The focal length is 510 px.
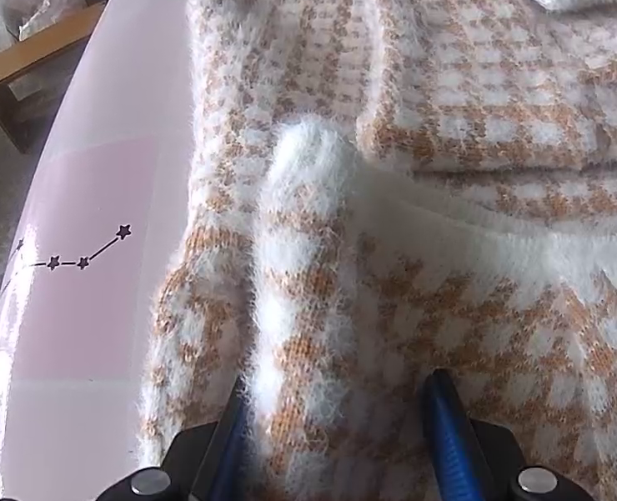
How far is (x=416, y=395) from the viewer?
11.3cm

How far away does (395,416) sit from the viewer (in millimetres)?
111

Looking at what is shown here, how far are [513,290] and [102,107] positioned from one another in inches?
7.42

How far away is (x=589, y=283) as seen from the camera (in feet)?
0.370

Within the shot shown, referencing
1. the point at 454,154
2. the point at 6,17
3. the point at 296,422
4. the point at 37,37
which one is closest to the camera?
the point at 296,422

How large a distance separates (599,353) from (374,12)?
13.9cm

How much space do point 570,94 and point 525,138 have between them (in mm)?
23

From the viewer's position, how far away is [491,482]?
7.5cm

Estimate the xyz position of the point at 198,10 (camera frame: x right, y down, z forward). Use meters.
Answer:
(-0.046, -0.098, 0.192)

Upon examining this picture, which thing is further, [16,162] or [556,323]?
[16,162]

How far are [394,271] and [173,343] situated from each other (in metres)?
0.058

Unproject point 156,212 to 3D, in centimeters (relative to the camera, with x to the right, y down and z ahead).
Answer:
(-5.4, -1.4, 17.6)

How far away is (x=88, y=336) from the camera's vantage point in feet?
0.512

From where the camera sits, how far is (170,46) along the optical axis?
0.229 m

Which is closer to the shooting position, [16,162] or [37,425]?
[37,425]

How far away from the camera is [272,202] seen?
0.115 metres

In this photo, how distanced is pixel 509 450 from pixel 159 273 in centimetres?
11.9

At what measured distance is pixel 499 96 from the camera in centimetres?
14.0

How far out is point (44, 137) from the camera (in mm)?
953

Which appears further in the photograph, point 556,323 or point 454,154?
point 454,154

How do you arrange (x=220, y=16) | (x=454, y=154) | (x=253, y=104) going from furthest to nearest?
1. (x=220, y=16)
2. (x=253, y=104)
3. (x=454, y=154)

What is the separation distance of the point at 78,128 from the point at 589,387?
21.8 cm

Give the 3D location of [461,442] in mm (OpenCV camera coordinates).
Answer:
(28, 35, 86)
